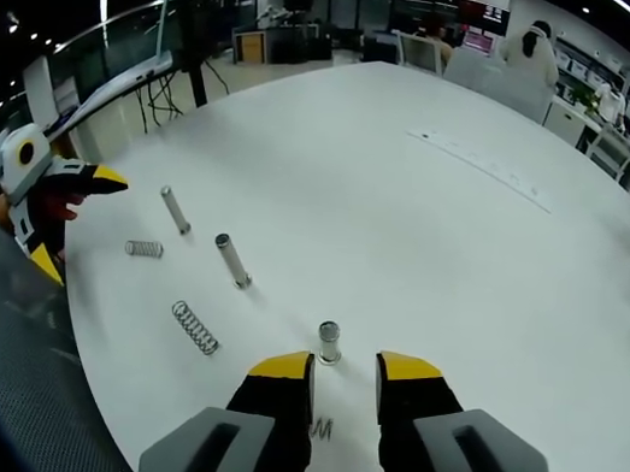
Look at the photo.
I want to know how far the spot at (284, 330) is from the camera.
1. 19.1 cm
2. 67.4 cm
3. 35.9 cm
1
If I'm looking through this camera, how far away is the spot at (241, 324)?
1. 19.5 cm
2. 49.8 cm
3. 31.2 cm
1
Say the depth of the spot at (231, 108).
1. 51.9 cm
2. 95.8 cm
1
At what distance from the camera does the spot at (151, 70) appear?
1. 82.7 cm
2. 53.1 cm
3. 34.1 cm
3
